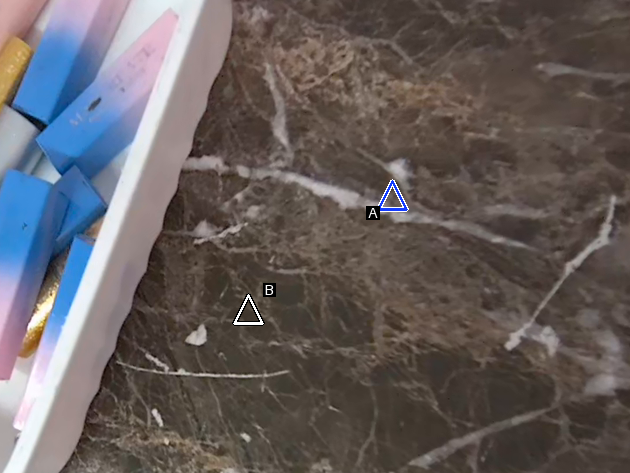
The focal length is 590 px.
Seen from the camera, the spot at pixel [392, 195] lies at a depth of 23.4 cm.
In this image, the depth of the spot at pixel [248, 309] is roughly 22.4 cm.
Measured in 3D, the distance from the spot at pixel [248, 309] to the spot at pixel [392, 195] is 6.3 cm.
